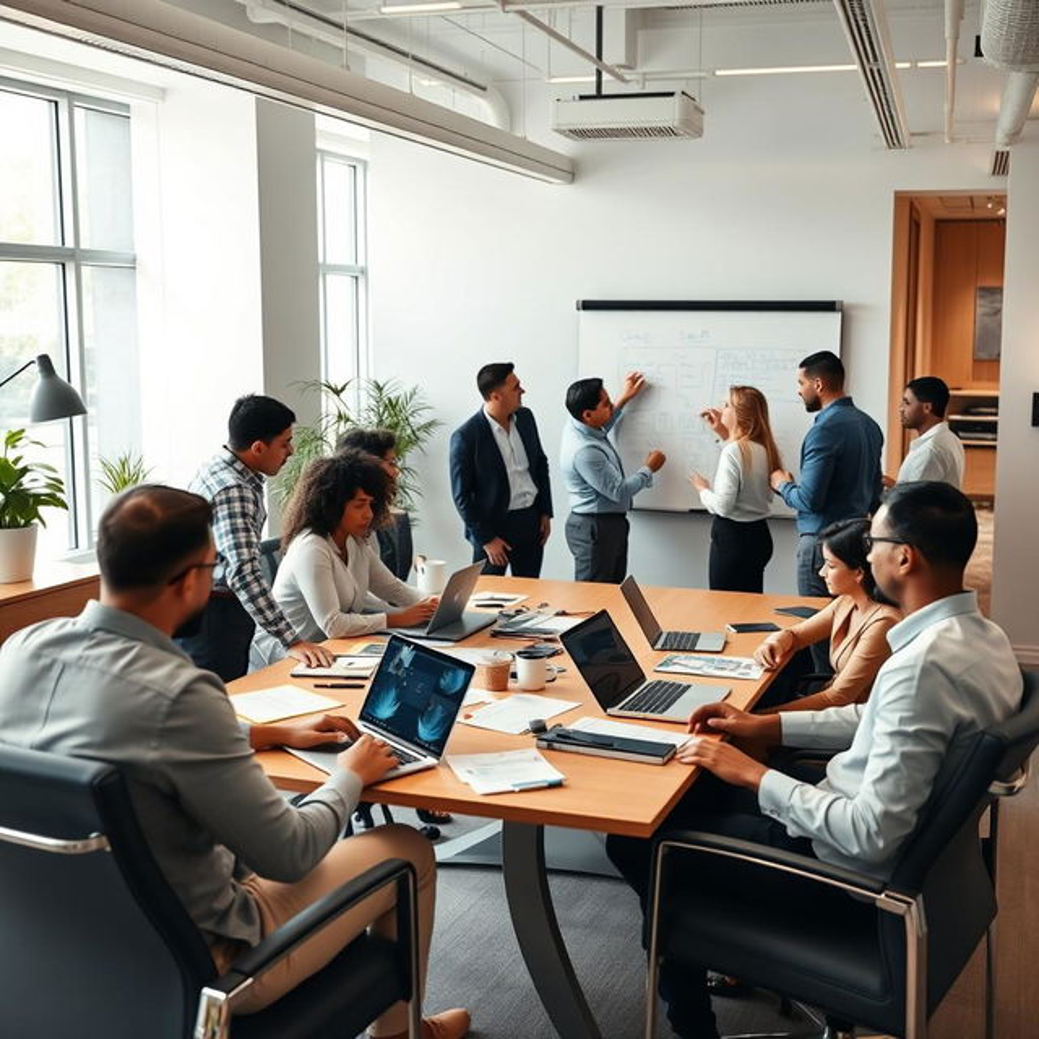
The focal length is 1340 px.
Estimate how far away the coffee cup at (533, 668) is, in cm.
362.7
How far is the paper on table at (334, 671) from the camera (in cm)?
381.4
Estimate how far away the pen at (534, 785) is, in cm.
279.8
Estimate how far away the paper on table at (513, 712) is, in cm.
338.5
